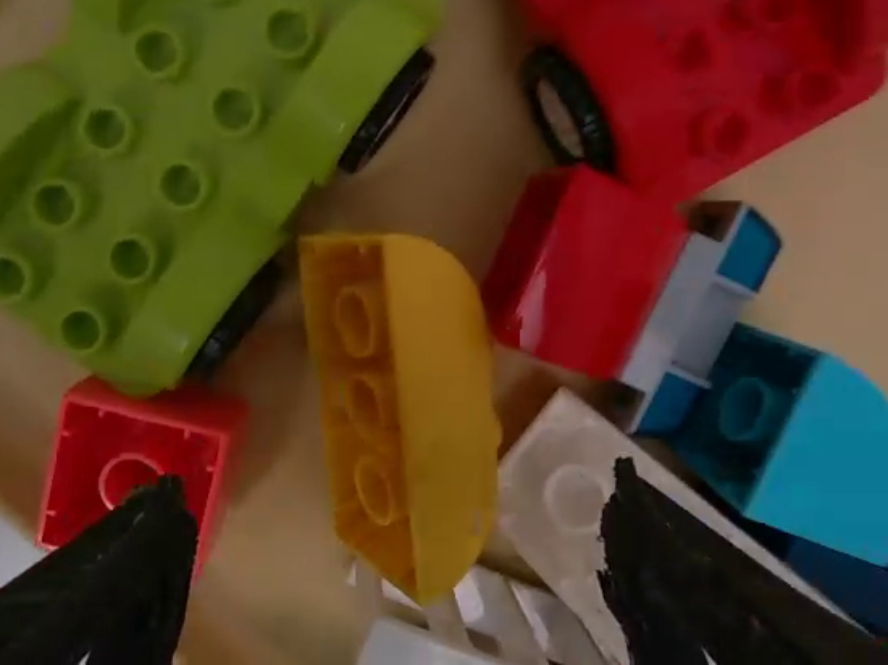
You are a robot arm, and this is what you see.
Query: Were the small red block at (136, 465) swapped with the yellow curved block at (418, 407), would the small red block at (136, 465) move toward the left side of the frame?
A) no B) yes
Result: A
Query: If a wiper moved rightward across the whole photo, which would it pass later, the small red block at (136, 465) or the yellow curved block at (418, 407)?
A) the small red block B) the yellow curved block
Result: B
